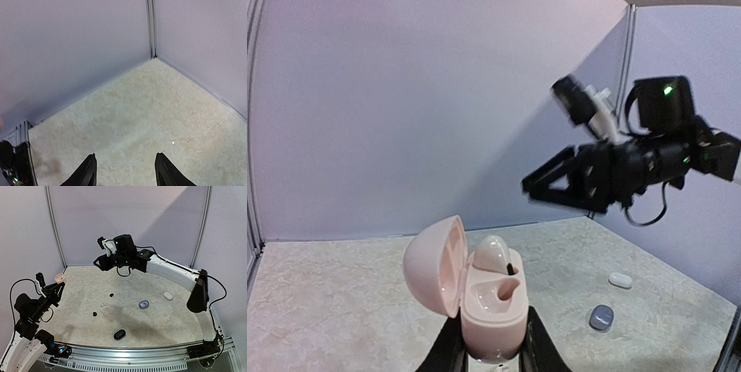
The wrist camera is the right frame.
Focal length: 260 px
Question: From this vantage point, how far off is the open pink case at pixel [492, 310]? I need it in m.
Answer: approximately 0.07 meters

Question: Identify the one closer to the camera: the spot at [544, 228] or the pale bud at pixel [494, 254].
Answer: the pale bud at pixel [494, 254]

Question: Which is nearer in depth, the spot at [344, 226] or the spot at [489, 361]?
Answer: the spot at [489, 361]

